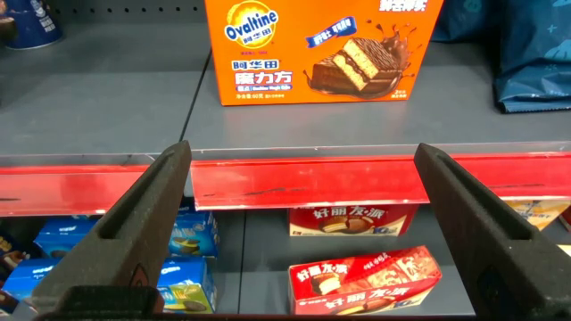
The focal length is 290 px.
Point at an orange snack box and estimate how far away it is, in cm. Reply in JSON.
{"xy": [322, 49], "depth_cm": 24.4}
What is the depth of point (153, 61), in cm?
34.7
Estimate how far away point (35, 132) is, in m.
0.25
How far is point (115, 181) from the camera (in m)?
0.23
